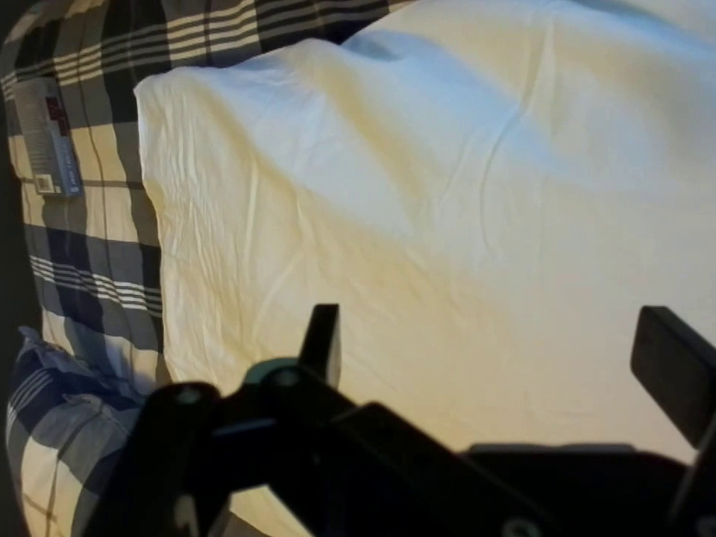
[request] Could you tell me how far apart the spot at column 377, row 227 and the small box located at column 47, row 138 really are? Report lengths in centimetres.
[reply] 75.3 cm
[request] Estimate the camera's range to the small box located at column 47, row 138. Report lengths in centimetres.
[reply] 86.7 cm
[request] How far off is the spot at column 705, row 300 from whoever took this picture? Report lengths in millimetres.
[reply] 227 mm
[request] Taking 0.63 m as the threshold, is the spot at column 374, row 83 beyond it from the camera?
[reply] no
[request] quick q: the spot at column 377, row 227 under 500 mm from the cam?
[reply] yes
